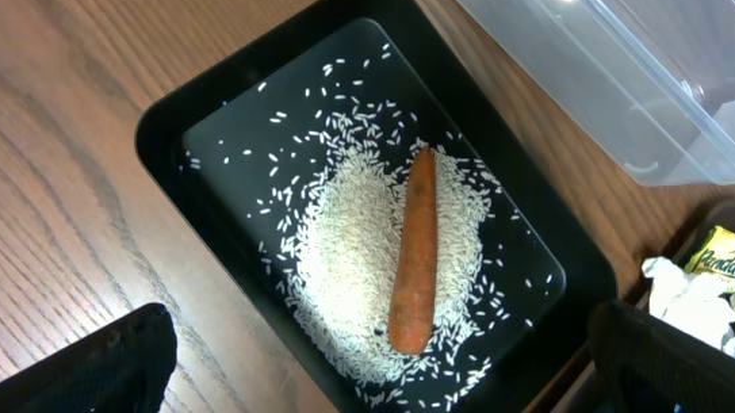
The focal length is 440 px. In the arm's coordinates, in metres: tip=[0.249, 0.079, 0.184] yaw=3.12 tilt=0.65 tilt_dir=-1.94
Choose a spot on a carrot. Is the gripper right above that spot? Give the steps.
Carrot: pixel (410, 316)
Spot straight below the gripper: (300, 265)
Gap right in the image ≈ 0.064 m
Gap up in the image ≈ -0.028 m
Image right, in the arm's axes = (cos(yaw), sin(yaw)) = (cos(3.12), sin(3.12)) = (-1.000, 0.022)
Image up, in the arm's axes = (-sin(yaw), cos(yaw)) = (-0.022, -1.000)
Move = gap right × image right + gap up × image up = 0.064 × (-1.000, 0.022) + (-0.028) × (-0.022, -1.000) = (-0.063, 0.029) m
Target = tip + move = (0.249, 0.079) + (-0.063, 0.029) = (0.186, 0.108) m
Distance to move = √((-0.063)² + 0.029²) = 0.069 m
Lined up (within 0.02 m)? 0.069 ≥ 0.02, so no
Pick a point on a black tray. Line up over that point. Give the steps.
Black tray: pixel (366, 22)
Spot straight below the gripper: (300, 265)
Gap right in the image ≈ 0.038 m
Gap up in the image ≈ 0.166 m
Image right, in the arm's axes = (cos(yaw), sin(yaw)) = (cos(3.12), sin(3.12)) = (-1.000, 0.022)
Image up, in the arm's axes = (-sin(yaw), cos(yaw)) = (-0.022, -1.000)
Move = gap right × image right + gap up × image up = 0.038 × (-1.000, 0.022) + 0.166 × (-0.022, -1.000) = (-0.042, -0.165) m
Target = tip + move = (0.249, 0.079) + (-0.042, -0.165) = (0.207, -0.086) m
Distance to move = √((-0.042)² + (-0.165)²) = 0.170 m
Lined up before moving (within 0.02 m)? 0.170 ≥ 0.02, so no
